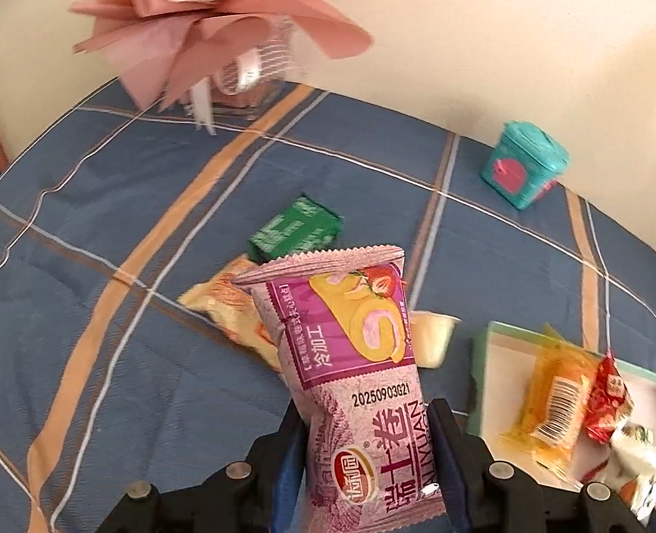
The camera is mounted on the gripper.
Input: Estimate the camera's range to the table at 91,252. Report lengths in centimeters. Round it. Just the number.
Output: 26
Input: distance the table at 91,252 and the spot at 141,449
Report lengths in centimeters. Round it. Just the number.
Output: 19
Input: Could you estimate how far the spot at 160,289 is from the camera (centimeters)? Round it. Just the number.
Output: 25
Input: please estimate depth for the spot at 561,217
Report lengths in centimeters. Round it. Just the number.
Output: 37
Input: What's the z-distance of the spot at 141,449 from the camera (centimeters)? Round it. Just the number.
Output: 18
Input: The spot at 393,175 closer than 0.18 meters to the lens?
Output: no
